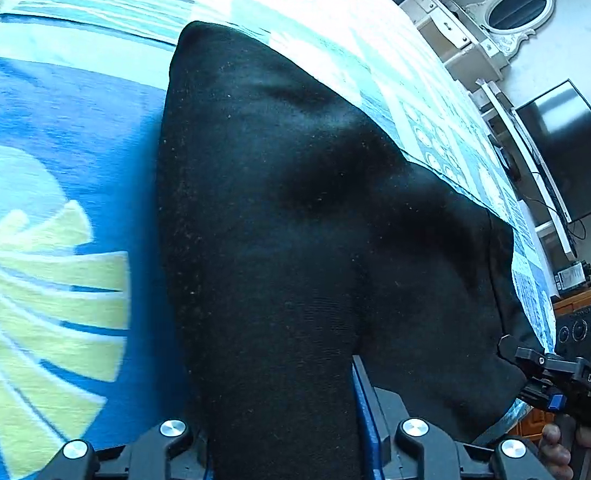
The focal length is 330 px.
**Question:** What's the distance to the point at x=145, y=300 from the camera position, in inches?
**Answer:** 4.9 inches, roughly.

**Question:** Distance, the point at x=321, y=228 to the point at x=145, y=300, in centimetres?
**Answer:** Roughly 7.6 centimetres in a straight line.

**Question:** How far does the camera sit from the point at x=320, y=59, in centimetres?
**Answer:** Depth: 34.1 centimetres.

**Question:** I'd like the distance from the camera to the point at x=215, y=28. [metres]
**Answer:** Maybe 0.150 metres.

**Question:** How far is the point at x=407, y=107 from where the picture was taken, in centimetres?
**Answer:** It's 45.4 centimetres away.

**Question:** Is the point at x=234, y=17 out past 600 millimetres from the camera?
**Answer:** No

